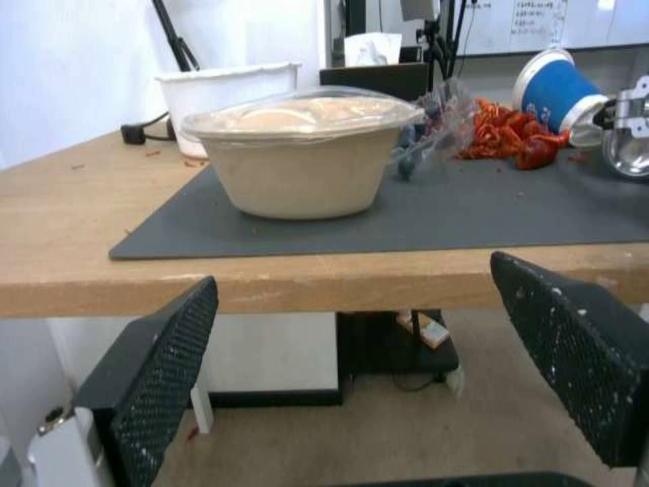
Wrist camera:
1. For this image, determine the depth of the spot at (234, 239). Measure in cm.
27.0 cm or so.
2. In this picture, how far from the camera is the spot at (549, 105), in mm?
Somewhere near 444 mm.
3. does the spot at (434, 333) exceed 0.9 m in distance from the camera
Yes
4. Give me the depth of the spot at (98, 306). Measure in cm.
Around 24.0 cm.
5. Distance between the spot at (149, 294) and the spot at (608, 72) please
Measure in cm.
Roughly 334.8 cm.
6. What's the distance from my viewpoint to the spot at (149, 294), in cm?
Looks like 23.4 cm.
